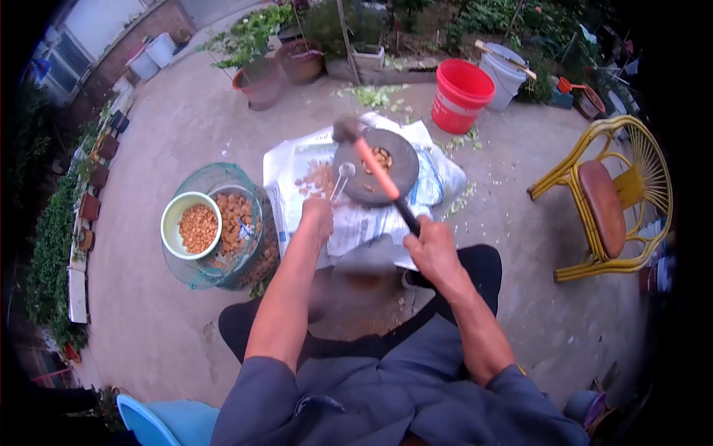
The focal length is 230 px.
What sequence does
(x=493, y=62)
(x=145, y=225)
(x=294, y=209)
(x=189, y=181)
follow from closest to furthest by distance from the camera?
(x=294, y=209) → (x=189, y=181) → (x=493, y=62) → (x=145, y=225)

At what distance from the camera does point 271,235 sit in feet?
2.418

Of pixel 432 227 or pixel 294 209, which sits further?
pixel 294 209

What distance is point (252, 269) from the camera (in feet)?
2.329

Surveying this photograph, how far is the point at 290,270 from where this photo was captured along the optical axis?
14.41 inches

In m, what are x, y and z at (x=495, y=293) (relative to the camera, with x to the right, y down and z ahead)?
(0.367, 0.172, 0.451)

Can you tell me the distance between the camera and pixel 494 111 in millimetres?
1225

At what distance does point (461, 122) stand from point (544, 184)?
24.89 inches

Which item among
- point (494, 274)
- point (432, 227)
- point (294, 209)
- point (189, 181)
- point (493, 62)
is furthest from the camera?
point (493, 62)

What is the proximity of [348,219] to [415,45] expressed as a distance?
159.6 cm

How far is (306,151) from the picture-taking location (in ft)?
2.101

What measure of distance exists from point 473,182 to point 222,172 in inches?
46.04

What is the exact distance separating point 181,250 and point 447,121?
137.3cm

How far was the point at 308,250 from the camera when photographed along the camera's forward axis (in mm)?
394

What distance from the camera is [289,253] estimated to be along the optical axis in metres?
0.384

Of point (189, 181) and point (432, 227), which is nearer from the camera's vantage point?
point (432, 227)

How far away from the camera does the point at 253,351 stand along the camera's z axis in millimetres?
276

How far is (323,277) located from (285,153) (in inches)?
18.18

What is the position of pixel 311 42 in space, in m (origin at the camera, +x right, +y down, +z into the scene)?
(-0.203, -1.126, 1.111)

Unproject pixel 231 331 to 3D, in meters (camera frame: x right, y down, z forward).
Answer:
(-0.307, 0.298, 0.522)

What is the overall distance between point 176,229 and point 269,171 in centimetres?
42.9

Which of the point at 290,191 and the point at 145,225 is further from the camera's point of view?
the point at 145,225

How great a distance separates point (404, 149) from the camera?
1.781 ft
